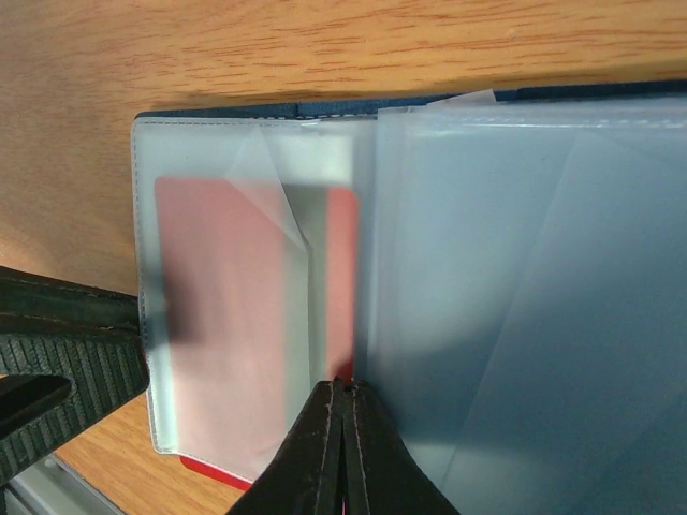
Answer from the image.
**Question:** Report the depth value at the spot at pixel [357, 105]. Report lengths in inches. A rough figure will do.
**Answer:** roughly 3 inches

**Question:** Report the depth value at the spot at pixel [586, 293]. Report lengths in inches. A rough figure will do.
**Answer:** roughly 3 inches

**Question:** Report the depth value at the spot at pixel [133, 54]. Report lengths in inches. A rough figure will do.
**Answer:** roughly 5 inches

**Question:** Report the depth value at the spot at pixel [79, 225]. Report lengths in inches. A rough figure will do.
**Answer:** roughly 6 inches

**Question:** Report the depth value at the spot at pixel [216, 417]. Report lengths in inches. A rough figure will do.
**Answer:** roughly 5 inches

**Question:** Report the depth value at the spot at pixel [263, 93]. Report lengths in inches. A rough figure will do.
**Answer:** roughly 4 inches

